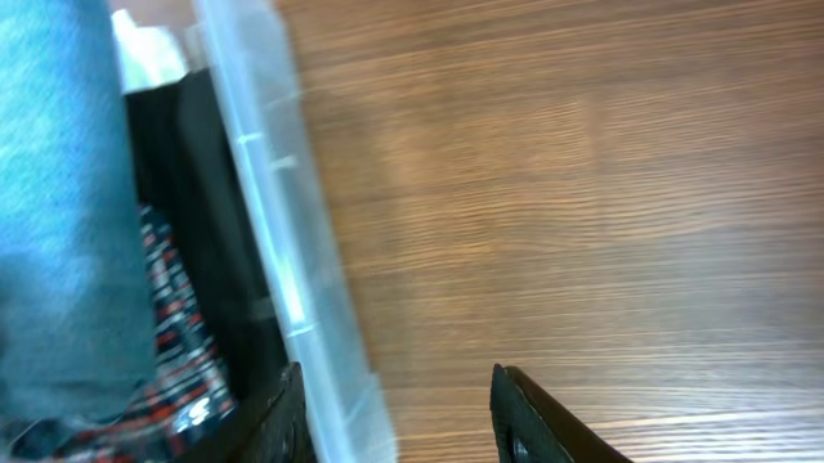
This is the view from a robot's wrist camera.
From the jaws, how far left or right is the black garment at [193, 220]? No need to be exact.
5 in left
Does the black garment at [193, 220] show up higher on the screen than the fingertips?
yep
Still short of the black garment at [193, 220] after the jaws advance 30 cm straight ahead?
nope
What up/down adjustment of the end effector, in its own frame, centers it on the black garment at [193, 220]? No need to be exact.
1 in down
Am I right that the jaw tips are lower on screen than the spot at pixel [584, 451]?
nope
